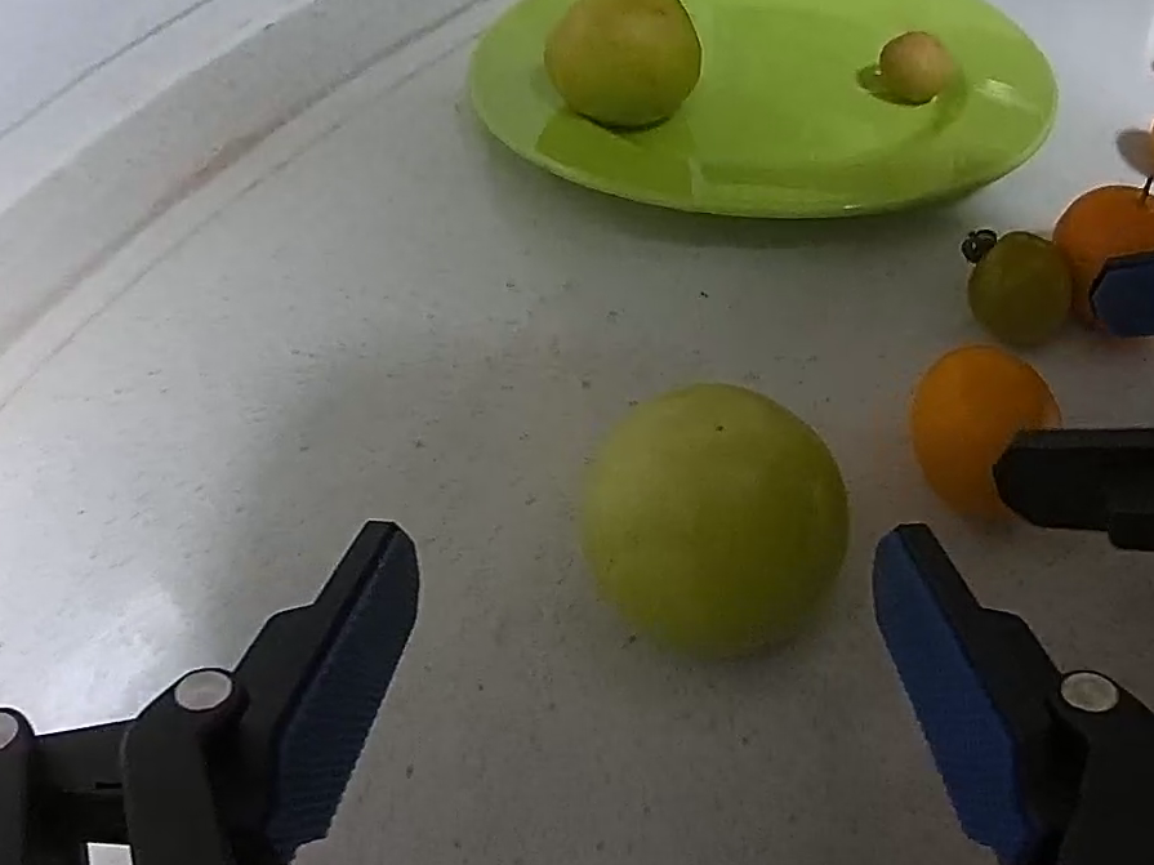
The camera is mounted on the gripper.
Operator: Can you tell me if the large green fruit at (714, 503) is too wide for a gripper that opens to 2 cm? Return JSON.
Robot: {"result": true}
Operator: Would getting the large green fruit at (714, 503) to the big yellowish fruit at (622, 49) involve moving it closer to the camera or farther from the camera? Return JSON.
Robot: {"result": "farther"}
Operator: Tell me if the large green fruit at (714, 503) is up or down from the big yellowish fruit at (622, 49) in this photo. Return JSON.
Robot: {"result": "down"}
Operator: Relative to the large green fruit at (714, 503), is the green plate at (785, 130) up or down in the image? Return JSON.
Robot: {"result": "up"}
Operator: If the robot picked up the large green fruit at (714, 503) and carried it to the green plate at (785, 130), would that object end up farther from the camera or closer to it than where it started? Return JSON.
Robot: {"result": "farther"}
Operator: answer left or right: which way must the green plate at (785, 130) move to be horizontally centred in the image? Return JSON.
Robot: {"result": "left"}
